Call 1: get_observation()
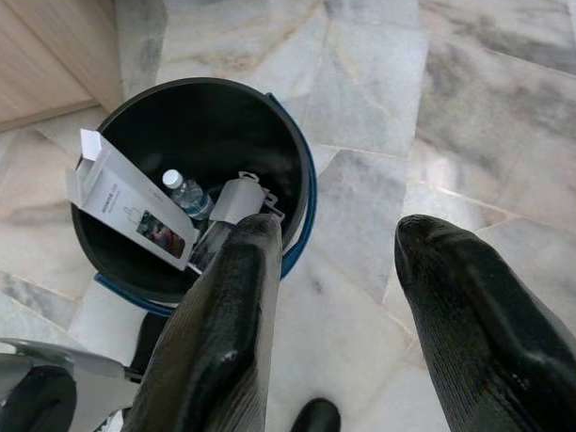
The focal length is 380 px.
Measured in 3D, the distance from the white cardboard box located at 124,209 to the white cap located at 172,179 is 126 millimeters.
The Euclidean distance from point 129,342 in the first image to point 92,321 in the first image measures 85 millimeters.
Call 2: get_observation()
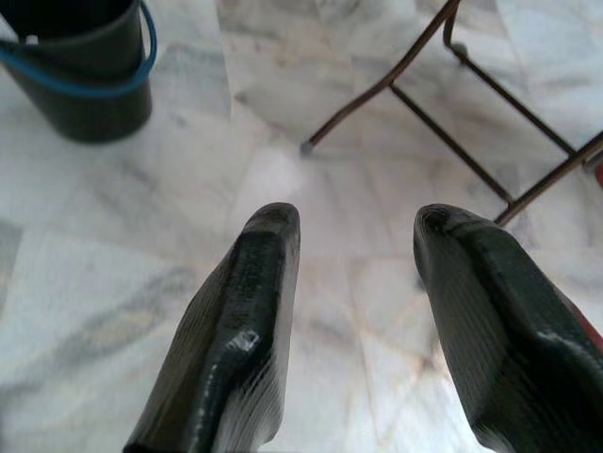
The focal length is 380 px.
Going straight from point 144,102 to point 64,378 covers 571 millimeters.
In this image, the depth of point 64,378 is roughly 640 millimeters.
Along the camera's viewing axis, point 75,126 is 818 millimeters out.
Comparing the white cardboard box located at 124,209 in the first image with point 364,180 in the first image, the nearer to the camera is the white cardboard box located at 124,209 in the first image.
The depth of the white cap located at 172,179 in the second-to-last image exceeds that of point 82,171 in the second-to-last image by 162 millimeters.
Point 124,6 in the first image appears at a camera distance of 930 millimeters.
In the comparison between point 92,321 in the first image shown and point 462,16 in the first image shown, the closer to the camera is point 92,321 in the first image shown.
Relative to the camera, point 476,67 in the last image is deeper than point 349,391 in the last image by 215 millimeters.
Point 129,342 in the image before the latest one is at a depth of 700 millimeters.
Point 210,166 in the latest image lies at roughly 881 millimeters from the camera.
